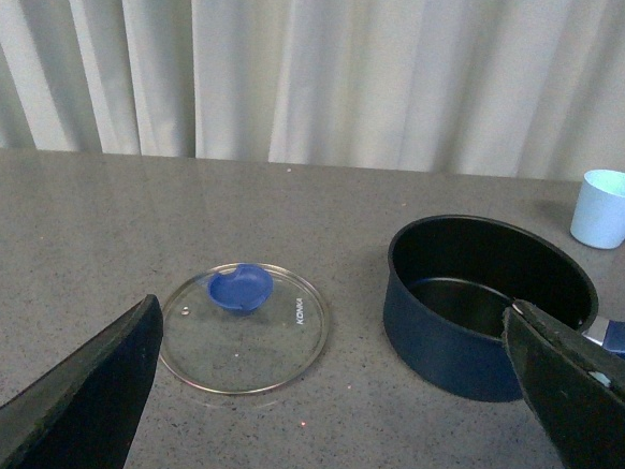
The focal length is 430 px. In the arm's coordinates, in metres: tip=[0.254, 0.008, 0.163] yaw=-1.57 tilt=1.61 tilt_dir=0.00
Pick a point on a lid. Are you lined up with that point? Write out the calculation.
Lid: at (240, 337)
Spot straight below the gripper: below the picture
Offset right in the picture ≈ -0.048 m
Offset up in the picture ≈ 0.227 m
Picture right, in the arm's axes = (cos(yaw), sin(yaw)) = (cos(-1.57), sin(-1.57)) = (0.001, -1.000)
Picture up, in the arm's axes = (-sin(yaw), cos(yaw)) = (1.000, 0.001)
Move = offset right · picture right + offset up · picture up = -0.048 · (0.001, -1.000) + 0.227 · (1.000, 0.001) = (0.227, 0.048) m
Goal = tip + move = (0.254, 0.008) + (0.227, 0.048) = (0.481, 0.056) m
Length of the move = √(0.227² + 0.048²) = 0.232 m
Lined up (within 0.02 m)? 0.232 ≥ 0.02, so no
